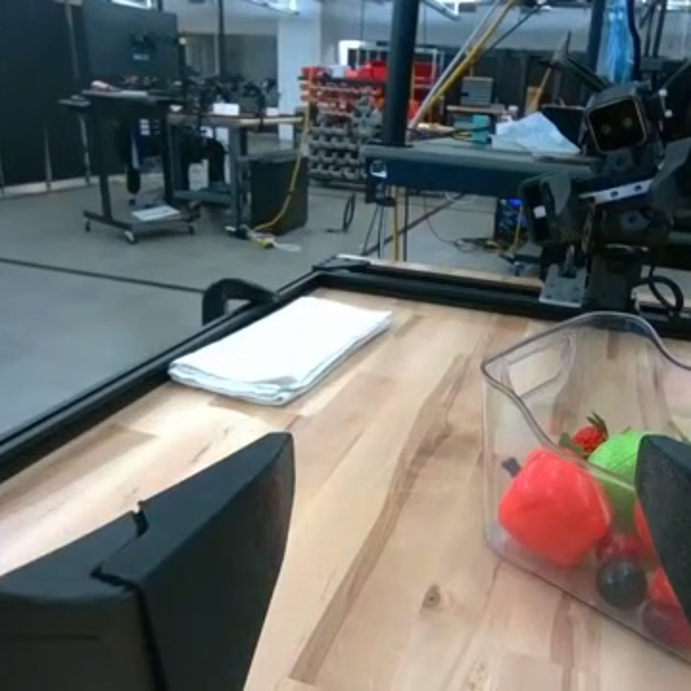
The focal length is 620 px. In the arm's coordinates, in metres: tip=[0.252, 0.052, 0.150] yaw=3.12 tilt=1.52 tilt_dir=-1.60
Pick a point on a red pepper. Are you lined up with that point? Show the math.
Red pepper: pixel (553, 515)
Going straight down, the gripper lands: below the image
Error right in the image ≈ 0.076 m
Error up in the image ≈ 0.185 m
Image right, in the arm's axes = (cos(yaw), sin(yaw)) = (cos(3.12), sin(3.12)) = (-1.000, 0.022)
Image up, in the arm's axes = (-sin(yaw), cos(yaw)) = (-0.022, -1.000)
Move = error right × image right + error up × image up = 0.076 × (-1.000, 0.022) + 0.185 × (-0.022, -1.000) = (-0.080, -0.183) m
New position = tip + move = (0.252, 0.052) + (-0.080, -0.183) = (0.172, -0.131) m
Distance to move = √((-0.080)² + (-0.183)²) = 0.200 m
Lined up (within 0.02 m)? 0.200 ≥ 0.02, so no
